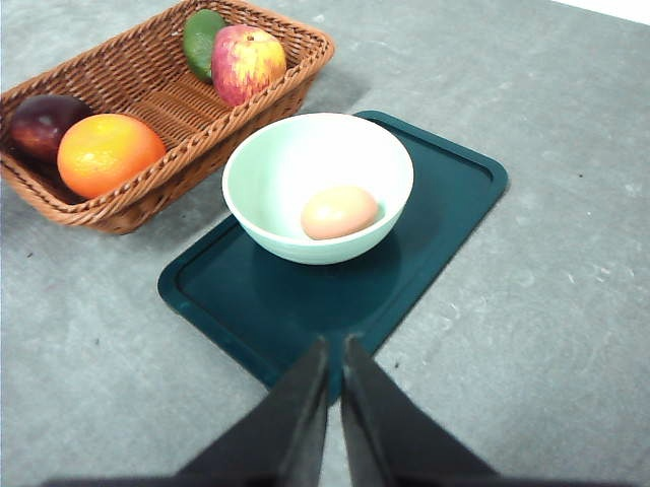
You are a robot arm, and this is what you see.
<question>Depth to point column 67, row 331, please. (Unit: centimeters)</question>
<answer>32.2</answer>
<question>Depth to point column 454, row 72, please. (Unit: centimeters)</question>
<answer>49.7</answer>
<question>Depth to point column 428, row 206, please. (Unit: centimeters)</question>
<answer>37.6</answer>
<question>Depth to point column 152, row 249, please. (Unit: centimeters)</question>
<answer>36.5</answer>
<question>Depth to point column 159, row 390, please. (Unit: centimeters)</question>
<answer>29.3</answer>
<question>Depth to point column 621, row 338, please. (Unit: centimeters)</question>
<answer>30.3</answer>
